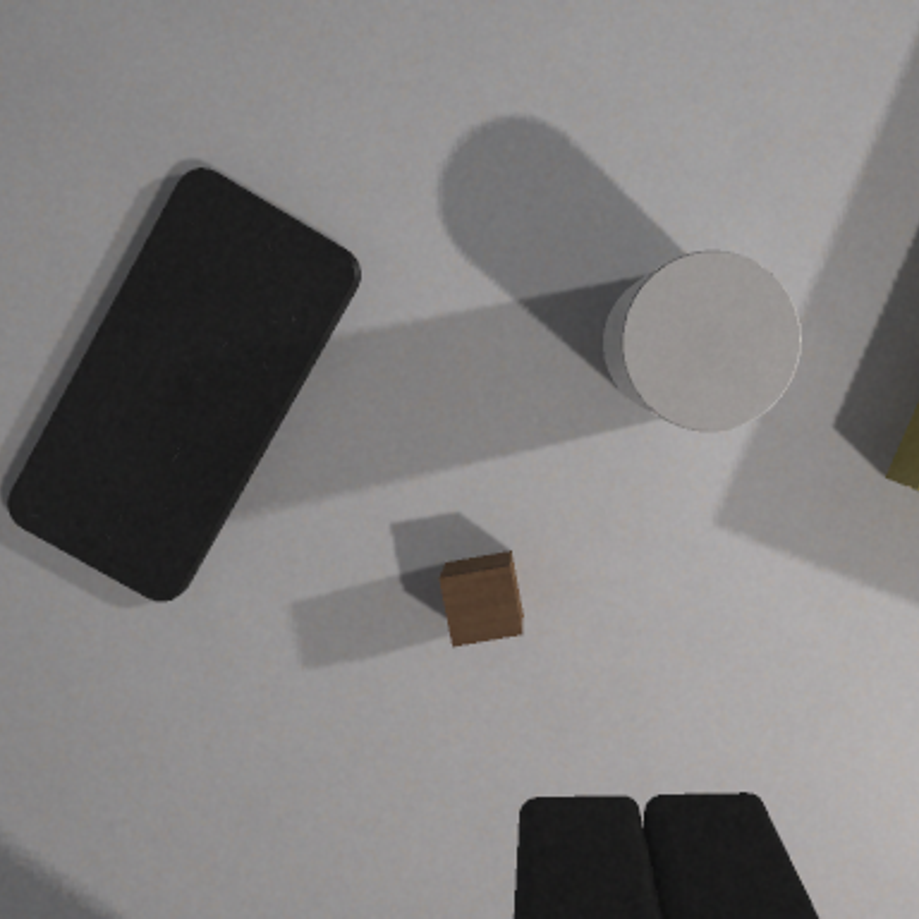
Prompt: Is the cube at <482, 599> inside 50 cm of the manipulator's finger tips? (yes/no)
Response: yes

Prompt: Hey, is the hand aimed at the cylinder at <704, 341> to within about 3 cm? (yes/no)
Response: no

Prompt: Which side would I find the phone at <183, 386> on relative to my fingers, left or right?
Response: left

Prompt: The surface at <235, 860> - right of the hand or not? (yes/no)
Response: no

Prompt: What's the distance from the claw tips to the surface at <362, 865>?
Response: 33.1 cm

